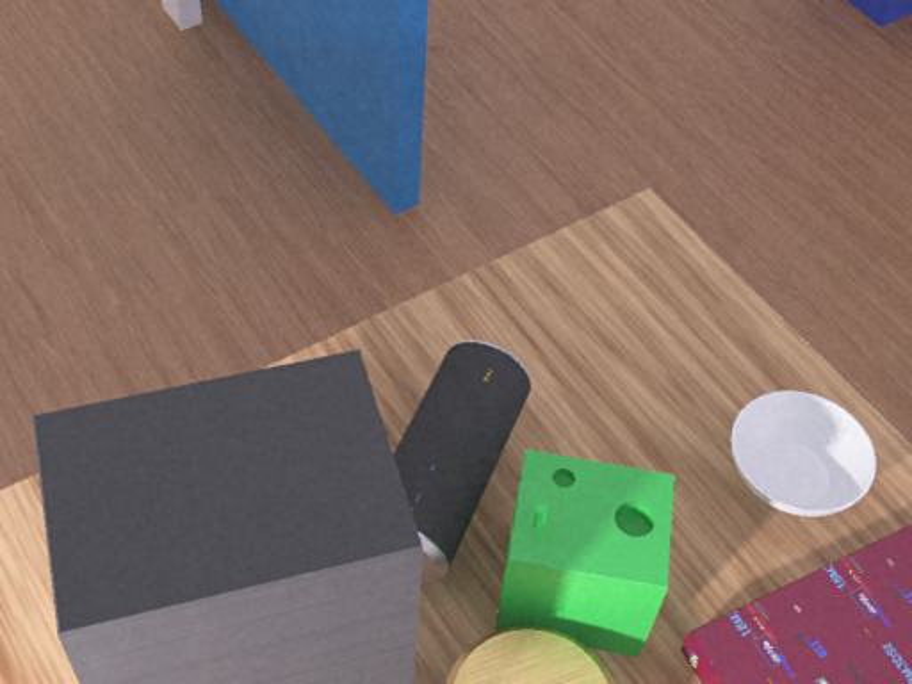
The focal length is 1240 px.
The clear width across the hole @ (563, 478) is 11 millimeters.
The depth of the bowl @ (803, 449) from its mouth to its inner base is 25 millimeters.
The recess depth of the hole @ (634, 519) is 12 millimeters.
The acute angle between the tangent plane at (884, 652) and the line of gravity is 90 degrees.
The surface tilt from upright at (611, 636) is 0 degrees.
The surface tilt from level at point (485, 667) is 0 degrees.
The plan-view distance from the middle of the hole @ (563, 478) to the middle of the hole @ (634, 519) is 40 millimeters.
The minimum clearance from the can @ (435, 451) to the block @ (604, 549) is 18 millimeters.
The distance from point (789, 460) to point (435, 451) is 215 millimeters.
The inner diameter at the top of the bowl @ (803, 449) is 78 millimeters.
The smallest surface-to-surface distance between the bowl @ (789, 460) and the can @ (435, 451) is 115 millimeters.
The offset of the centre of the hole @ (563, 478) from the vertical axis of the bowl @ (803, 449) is 153 millimeters.
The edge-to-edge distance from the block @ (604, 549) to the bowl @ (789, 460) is 60 millimeters.
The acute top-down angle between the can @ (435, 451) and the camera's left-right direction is 68 degrees.
